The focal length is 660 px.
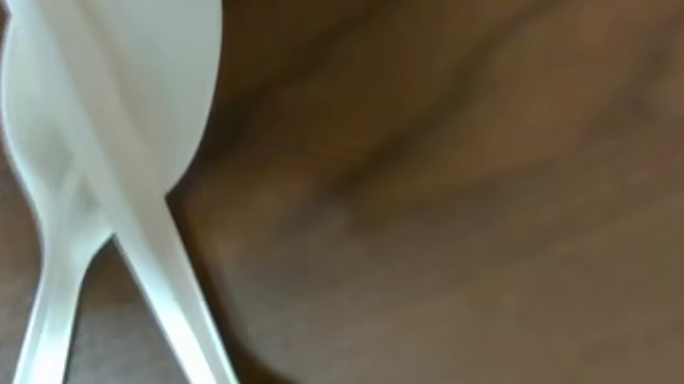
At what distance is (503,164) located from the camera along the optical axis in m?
0.139

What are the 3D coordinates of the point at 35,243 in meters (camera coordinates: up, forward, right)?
(-0.010, 0.120, -0.059)

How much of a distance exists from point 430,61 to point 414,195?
26 mm

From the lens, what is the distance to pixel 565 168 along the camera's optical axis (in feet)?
0.465

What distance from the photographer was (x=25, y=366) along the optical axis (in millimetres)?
121

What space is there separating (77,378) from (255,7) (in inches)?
3.19

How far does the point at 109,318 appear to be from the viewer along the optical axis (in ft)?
0.407

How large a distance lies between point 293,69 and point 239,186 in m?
0.025

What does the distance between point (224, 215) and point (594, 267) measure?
0.257 ft

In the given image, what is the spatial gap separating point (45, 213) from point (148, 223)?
0.020 meters

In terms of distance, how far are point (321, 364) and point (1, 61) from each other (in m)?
0.086

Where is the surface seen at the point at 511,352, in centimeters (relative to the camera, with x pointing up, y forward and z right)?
(-3.4, 14.4, 3.6)

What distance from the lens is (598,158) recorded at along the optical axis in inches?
5.63

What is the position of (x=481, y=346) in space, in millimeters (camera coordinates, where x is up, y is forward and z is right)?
(-33, 142, 29)

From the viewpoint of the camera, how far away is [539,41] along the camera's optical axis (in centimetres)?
13.8

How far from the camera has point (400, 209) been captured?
0.443ft

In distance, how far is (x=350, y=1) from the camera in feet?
0.422

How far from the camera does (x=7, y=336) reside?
0.394 feet
